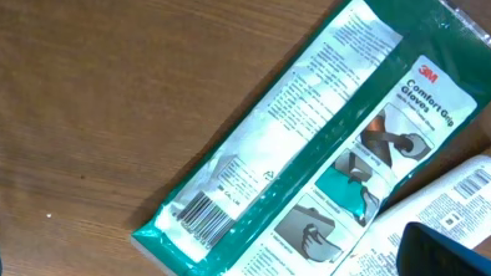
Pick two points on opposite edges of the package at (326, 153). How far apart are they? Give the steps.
Real size ≈ 12.5 cm
Edge pixels: (263, 95), (380, 203)
Size in pixels = √((380 − 263)² + (203 − 95)²) = 159 px
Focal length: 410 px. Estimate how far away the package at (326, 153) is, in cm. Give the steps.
Distance from the camera = focal length × real size ÷ size in pixels = 410 × 12.5 ÷ 159 = 32.2 cm
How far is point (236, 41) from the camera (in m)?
0.327
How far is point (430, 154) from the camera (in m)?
0.317
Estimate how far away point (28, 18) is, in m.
0.319
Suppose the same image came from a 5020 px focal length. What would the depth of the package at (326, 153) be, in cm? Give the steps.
Distance from the camera = focal length × real size ÷ size in pixels = 5020 × 12.5 ÷ 159 = 394.7 cm
